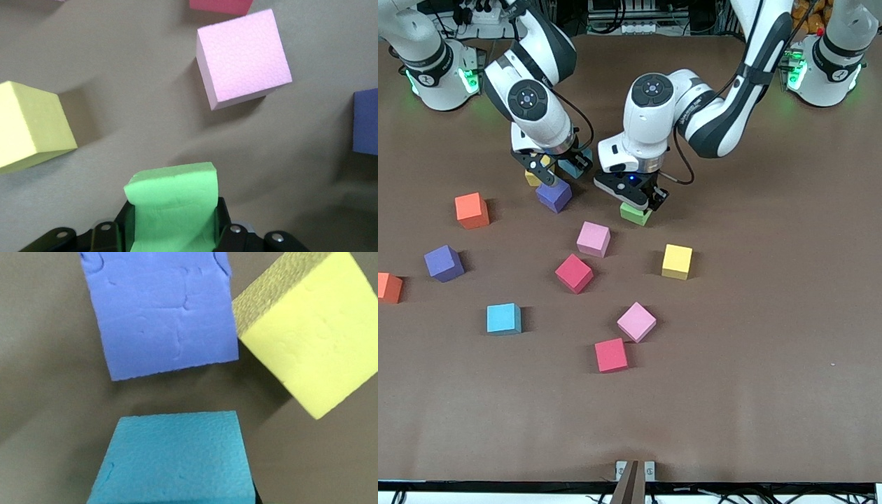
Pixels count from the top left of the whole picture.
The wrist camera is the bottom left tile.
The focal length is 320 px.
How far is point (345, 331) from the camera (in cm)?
14.6
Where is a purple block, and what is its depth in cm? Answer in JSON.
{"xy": [157, 292], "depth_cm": 13.0}
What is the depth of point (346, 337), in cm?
14.7
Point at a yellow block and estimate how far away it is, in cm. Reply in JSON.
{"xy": [323, 328], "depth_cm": 14.5}
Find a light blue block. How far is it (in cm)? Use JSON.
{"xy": [174, 487], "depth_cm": 11.2}
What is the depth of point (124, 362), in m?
0.140
